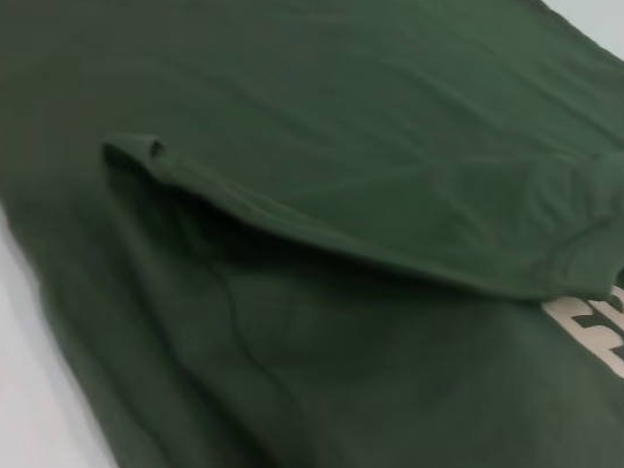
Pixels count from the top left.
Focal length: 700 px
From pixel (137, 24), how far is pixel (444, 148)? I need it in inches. Approximately 7.4 in.
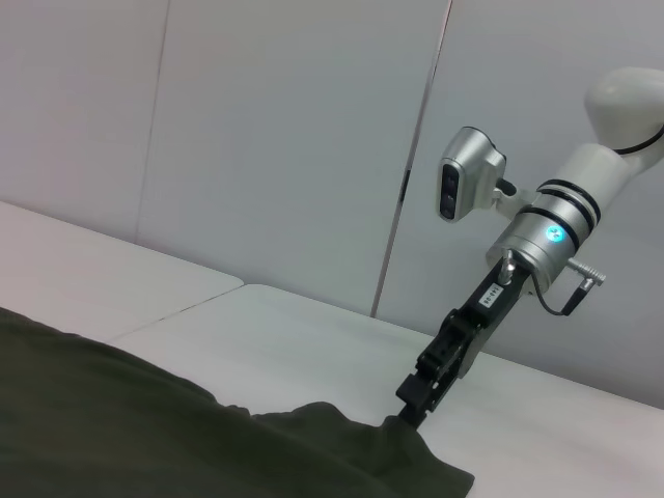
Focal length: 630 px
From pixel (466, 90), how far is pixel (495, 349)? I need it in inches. Approximately 12.8 in.
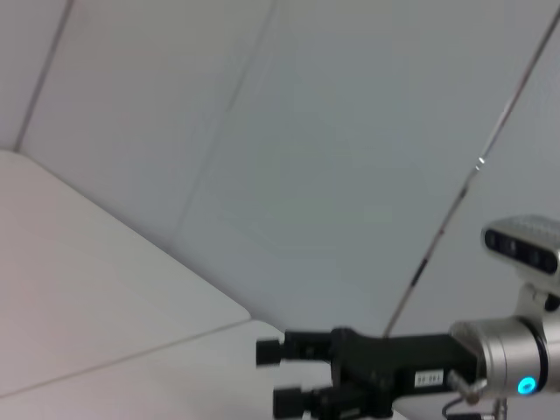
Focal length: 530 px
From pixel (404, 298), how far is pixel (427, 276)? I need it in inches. Approximately 1.8 in.
